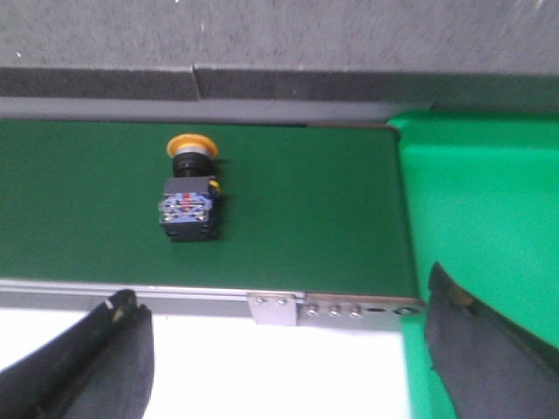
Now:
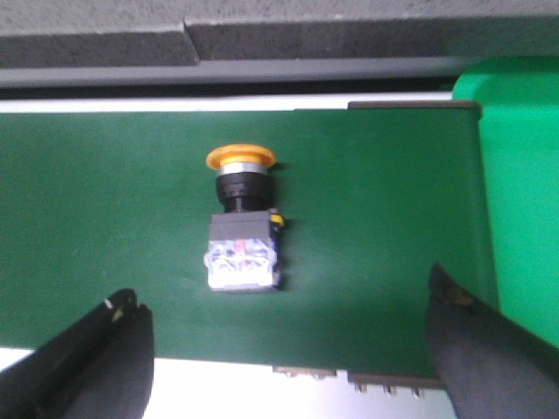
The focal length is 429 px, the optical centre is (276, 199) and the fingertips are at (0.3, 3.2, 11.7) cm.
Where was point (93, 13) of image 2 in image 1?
[128, 57]
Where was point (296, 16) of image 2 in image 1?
[272, 65]
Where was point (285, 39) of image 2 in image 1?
[263, 83]
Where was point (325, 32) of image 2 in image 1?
[292, 78]
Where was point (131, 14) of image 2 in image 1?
[155, 59]
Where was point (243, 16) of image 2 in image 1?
[235, 64]
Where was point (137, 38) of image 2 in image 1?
[157, 76]
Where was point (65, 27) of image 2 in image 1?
[105, 64]
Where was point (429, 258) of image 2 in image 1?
[348, 227]
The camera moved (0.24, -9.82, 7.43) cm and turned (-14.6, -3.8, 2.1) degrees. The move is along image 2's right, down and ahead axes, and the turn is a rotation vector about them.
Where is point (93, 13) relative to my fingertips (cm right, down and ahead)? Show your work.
Match in image 1: (128, 57)
Lens distortion: small
Without the rotation = (128, 57) rotated by (14.6, 3.8, -2.1) degrees = (135, -68)
Disparity in y = -68 - 13 = -81 px
Pixels from centre = -68 - 199 = -267 px
Depth = (focal length × move down - pixels from centre × move ahead) / disparity = (429 × (-9.82) - (-267) × 7.43) / (-81) = (-4212.78 - (-1983.81)) / (-81) = -2228.97 / (-81) = 27.5 cm
Right of the camera ≈ -11.6 cm
Down from the camera ≈ -11.8 cm
Offset = (right, down, depth) - fingertips = (-11.6, -11.8, 27.5) - (0.3, 3.2, 11.7) = (-11.9, -15.0, 15.8) cm
Between the fingers? no
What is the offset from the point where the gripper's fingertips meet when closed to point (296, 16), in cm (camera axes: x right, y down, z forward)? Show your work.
Match in image 1: (272, 65)
Lens distortion: small
Without the rotation = (272, 65) rotated by (14.6, 3.8, -2.1) degrees = (294, -69)
Disparity in y = -69 - 16 = -85 px
Pixels from centre = -69 - 199 = -268 px
Depth = (focal length × move down - pixels from centre × move ahead) / disparity = (429 × (-9.82) - (-268) × 7.43) / (-85) = (-4212.78 - (-1991.24)) / (-85) = -2221.54 / (-85) = 26.1 cm
Right of the camera = (x - centre x) × depth / focal length = (296 - 276) × 26.1 / 429 = 1.2 cm
Down from the camera = (y - centre y) × depth / focal length = (16 - 199) × 26.1 / 429 = -11.1 cm
Offset = (right, down, depth) - fingertips = (1.2, -11.1, 26.1) - (0.3, 3.2, 11.7) = (0.9, -14.3, 14.4) cm
Between the fingers? no
